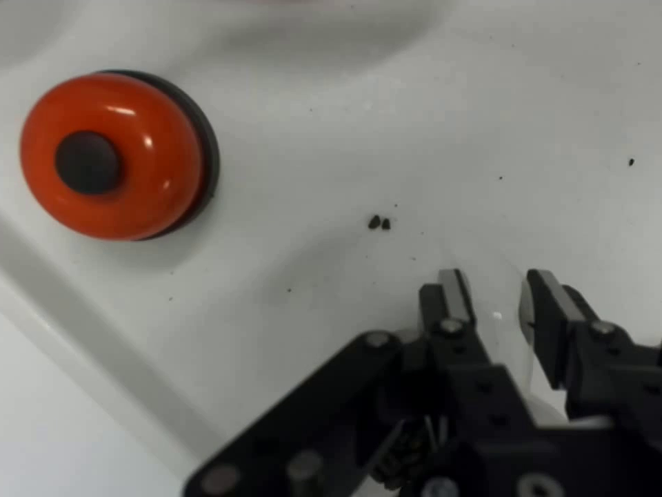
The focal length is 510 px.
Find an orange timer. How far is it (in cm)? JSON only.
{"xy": [114, 155], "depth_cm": 18.2}
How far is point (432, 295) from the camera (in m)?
0.156
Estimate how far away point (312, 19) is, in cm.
22.1
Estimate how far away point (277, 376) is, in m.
0.254
